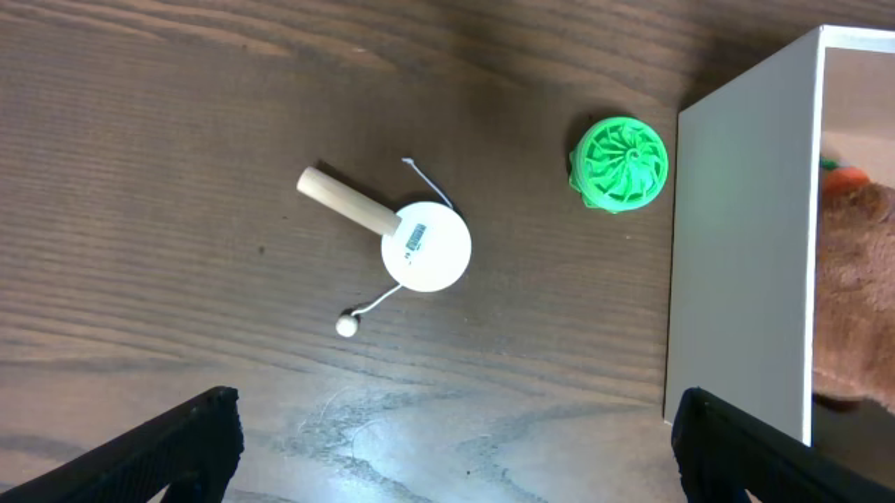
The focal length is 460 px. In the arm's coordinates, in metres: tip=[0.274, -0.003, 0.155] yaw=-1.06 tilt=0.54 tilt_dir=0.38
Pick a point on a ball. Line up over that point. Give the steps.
Ball: at (621, 165)
Going straight down, the gripper lands at: (427, 332)
Gap right in the image ≈ 0.102 m
Gap up in the image ≈ 0.093 m
Image right, in the arm's axes = (cos(yaw), sin(yaw)) = (cos(-1.06), sin(-1.06)) = (0.489, -0.872)
Image up, in the arm's axes = (-sin(yaw), cos(yaw)) = (0.872, 0.489)
Move = gap right · image right + gap up · image up = 0.102 · (0.489, -0.872) + 0.093 · (0.872, 0.489) = (0.131, -0.043) m
Goal = tip + move = (0.274, -0.003) + (0.131, -0.043) = (0.405, -0.046) m
Distance to move = √(0.131² + (-0.043)²) = 0.138 m
Lined up before moving (within 0.02 m)? 0.138 ≥ 0.02, so no
